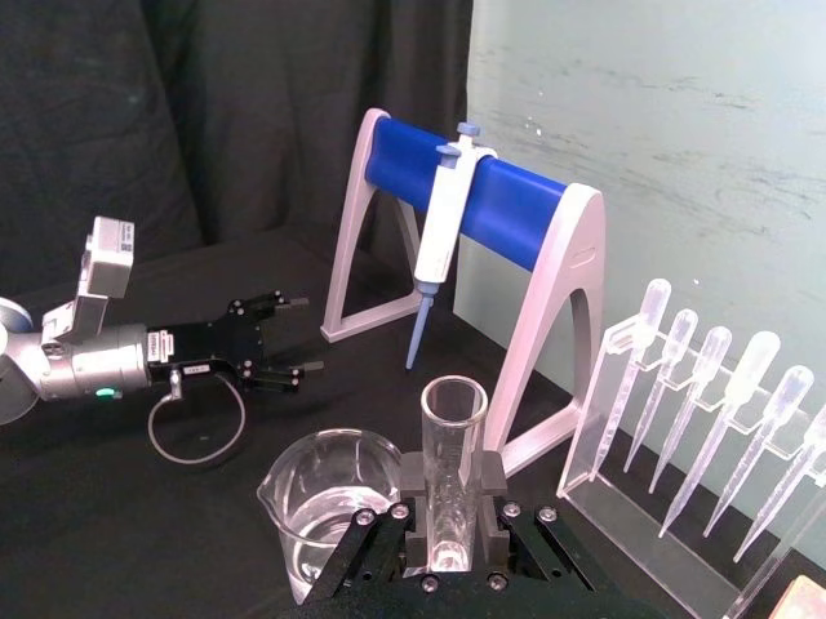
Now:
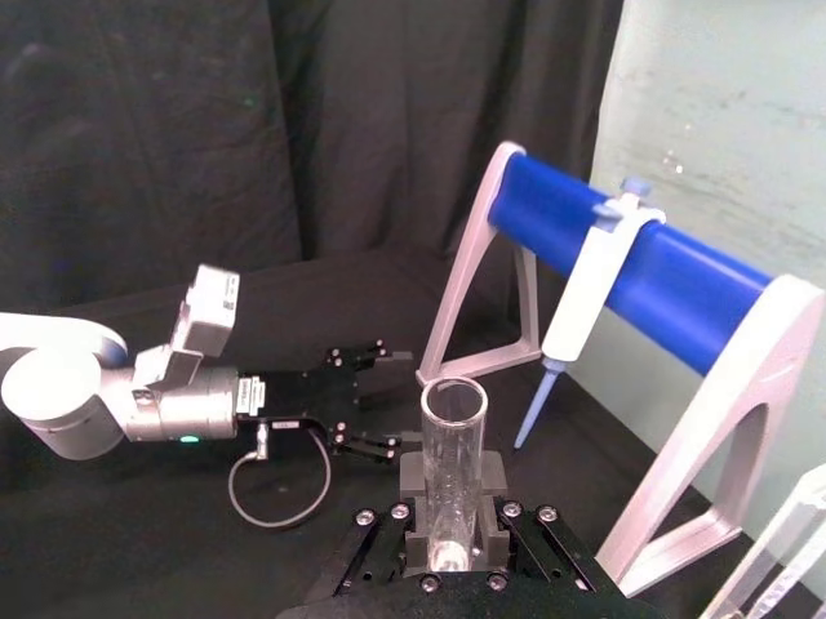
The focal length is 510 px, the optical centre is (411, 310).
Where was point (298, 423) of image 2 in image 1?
[208, 367]
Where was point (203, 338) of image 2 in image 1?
[105, 278]
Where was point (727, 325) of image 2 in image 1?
[543, 229]
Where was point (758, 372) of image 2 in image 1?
[565, 258]
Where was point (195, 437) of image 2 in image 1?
[110, 389]
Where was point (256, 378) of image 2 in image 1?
[163, 331]
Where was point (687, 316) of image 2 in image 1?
[517, 227]
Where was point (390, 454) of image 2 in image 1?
[295, 382]
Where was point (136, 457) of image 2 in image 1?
[55, 429]
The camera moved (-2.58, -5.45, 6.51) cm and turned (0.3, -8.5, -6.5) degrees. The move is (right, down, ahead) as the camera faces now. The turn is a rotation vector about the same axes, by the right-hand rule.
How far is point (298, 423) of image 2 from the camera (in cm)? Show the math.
Same point in image 1: (208, 367)
Lens distortion: small
Corrected for the turn = (208, 367) rotated by (-0.3, 8.5, 6.5) degrees = (286, 349)
Disparity in y = 349 - 423 = -74 px
Pixels from centre = 349 - 310 = 39 px
Depth = (focal length * move down - pixels from centre * move ahead) / disparity = (510 * (-5.45) - 39 * 6.51) / (-74) = (-2779.5 - 253.89) / (-74) = -3033.39 / (-74) = 41.0 cm
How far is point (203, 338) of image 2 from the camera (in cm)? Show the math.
Same point in image 1: (105, 278)
Lens distortion: small
Corrected for the turn = (105, 278) rotated by (-0.3, 8.5, 6.5) degrees = (205, 255)
Disparity in y = 255 - 338 = -83 px
Pixels from centre = 255 - 310 = -55 px
Depth = (focal length * move down - pixels from centre * move ahead) / disparity = (510 * (-5.45) - (-55) * 6.51) / (-83) = (-2779.5 - (-358.05)) / (-83) = -2421.45 / (-83) = 29.2 cm
